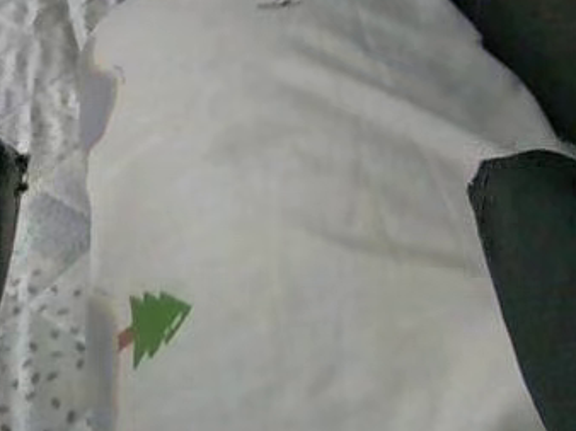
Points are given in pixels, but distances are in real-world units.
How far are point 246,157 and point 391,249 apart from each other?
0.346 ft

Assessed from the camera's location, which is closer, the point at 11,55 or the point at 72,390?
the point at 72,390

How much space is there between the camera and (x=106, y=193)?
463 millimetres

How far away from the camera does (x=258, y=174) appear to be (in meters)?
0.404

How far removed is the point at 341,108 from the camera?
423 mm

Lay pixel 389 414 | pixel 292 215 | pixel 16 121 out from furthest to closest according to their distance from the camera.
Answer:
pixel 16 121, pixel 292 215, pixel 389 414

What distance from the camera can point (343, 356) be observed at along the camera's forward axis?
0.335 m

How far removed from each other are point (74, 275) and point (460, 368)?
1.161ft

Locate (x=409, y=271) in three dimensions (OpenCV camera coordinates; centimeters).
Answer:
(5.6, 2.6, 34.9)

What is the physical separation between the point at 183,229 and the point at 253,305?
0.071m

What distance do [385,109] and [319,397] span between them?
0.173 metres

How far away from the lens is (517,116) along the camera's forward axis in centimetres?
42.6

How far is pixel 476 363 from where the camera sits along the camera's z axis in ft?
1.025

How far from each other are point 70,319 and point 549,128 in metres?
0.362

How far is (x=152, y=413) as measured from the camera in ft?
1.201

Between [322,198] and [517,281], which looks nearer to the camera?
[517,281]

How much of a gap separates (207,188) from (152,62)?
0.502 ft

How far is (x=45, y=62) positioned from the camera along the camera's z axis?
773mm

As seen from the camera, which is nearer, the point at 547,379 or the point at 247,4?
the point at 547,379

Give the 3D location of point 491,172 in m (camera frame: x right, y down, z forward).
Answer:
(0.029, -0.006, 0.105)

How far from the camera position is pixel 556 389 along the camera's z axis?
3.60 inches

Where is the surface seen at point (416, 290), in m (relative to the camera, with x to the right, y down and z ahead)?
(0.058, 0.034, 0.342)

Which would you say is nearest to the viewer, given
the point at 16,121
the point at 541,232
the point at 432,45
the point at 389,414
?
the point at 541,232
